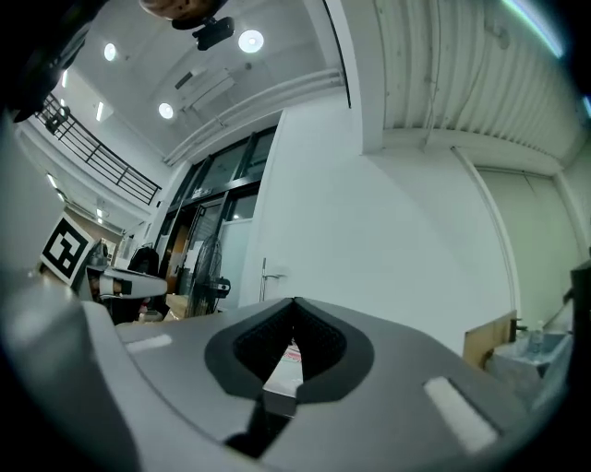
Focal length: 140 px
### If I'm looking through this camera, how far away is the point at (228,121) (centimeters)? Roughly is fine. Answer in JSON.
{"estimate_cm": 283}

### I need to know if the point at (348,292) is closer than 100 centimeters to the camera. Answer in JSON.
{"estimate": true}

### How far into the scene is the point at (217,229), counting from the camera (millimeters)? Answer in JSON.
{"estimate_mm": 1939}

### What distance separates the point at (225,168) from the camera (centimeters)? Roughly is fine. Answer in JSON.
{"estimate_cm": 288}

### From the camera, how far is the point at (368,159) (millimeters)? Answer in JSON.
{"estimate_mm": 1184}

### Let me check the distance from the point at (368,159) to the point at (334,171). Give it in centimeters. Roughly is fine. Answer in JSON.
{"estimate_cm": 36}

